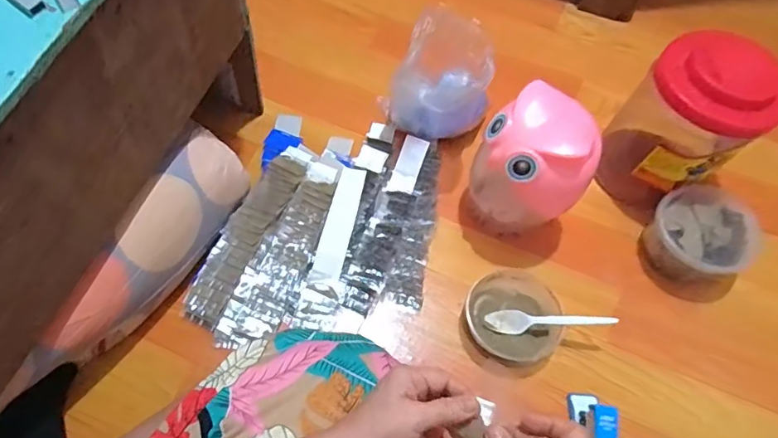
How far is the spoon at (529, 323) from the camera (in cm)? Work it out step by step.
Edge pixels: (482, 322), (618, 322)
True span across the view: about 16.4 cm
Span in pixels = 618 - 482 = 136 px
Focal length: about 510 px
Depth = focal length * true span / span in pixels = 510 * 16.4 / 136 = 61.5 cm
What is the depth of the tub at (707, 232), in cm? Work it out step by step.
Edge pixels: (640, 238), (760, 238)
True span across the view: about 15.4 cm
Span in pixels = 760 - 640 = 120 px
Depth = focal length * true span / span in pixels = 510 * 15.4 / 120 = 65.5 cm
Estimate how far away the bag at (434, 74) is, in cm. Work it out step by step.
Edge pixels: (469, 18), (420, 138)
True span across the view: about 16.9 cm
Span in pixels = sqrt((469 - 420)^2 + (138 - 18)^2) = 130 px
Depth = focal length * true span / span in pixels = 510 * 16.9 / 130 = 66.3 cm
